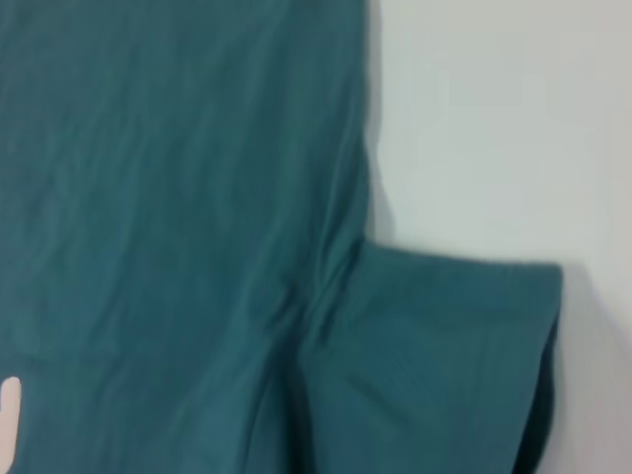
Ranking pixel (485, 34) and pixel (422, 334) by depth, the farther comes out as pixel (485, 34).
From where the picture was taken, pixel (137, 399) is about 12 in away.
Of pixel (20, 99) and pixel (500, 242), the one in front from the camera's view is pixel (500, 242).
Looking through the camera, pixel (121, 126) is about 15 in away.
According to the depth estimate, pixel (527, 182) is 11 in from the camera.
